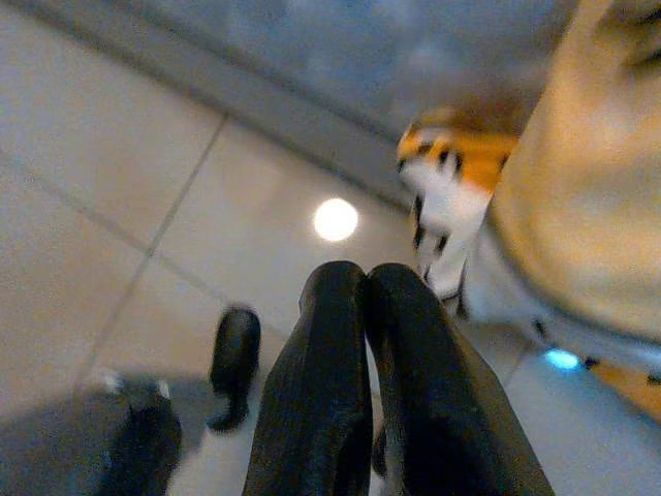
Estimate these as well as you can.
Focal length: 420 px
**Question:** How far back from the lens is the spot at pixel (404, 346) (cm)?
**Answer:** approximately 7.0 cm

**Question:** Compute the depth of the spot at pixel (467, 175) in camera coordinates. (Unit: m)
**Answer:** approximately 0.205 m

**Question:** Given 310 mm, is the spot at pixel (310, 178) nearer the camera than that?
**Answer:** no

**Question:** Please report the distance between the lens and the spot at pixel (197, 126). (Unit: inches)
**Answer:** approximately 26.1 in

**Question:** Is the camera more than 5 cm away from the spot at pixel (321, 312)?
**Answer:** yes

